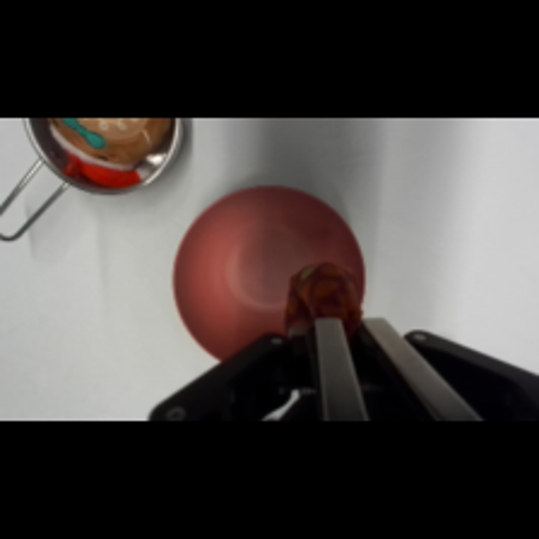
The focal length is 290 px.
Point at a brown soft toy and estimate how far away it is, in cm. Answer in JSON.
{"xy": [109, 152], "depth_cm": 24.4}
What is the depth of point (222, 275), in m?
0.32
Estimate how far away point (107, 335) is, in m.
0.33
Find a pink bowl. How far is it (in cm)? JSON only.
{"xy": [234, 268], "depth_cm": 31.7}
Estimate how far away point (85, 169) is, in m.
0.27
